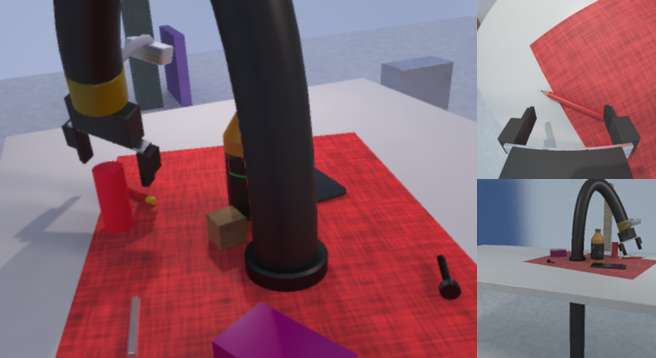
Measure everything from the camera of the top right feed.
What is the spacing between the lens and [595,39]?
17.0cm

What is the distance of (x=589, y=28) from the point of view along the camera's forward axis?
0.17 m

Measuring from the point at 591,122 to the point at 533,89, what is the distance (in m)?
0.12

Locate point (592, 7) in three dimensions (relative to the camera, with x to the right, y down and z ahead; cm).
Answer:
(4.0, -14.0, 16.4)

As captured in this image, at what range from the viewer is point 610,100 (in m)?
0.17

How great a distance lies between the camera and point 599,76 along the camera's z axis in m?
0.17

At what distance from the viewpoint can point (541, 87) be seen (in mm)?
209

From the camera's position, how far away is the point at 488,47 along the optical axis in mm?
249

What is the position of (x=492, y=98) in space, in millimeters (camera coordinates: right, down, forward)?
(-186, 24, 259)

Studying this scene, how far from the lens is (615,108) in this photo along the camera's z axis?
0.566 feet

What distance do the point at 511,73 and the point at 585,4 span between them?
0.640 feet

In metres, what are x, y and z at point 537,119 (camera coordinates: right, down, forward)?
(-0.056, 0.059, 0.220)

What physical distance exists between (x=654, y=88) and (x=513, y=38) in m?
0.28

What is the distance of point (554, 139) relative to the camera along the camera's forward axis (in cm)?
21.4

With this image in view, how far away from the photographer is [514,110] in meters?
0.24

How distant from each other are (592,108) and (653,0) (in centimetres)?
22.5
